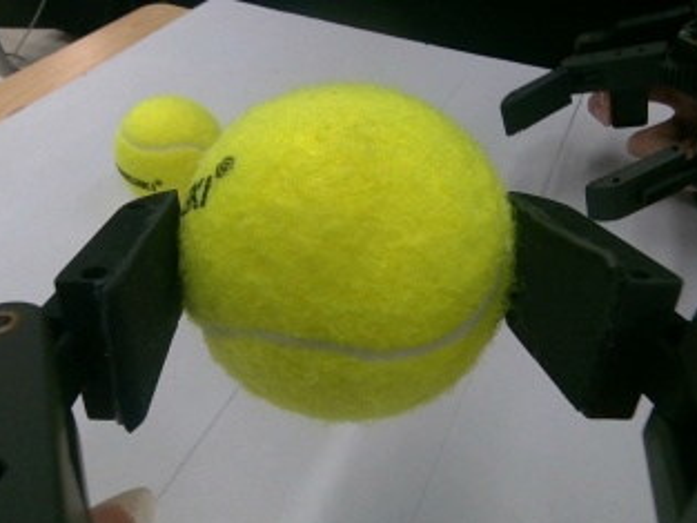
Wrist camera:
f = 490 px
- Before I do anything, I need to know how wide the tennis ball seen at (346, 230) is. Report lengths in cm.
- 6.4 cm
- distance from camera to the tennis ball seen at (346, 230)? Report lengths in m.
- 0.081 m
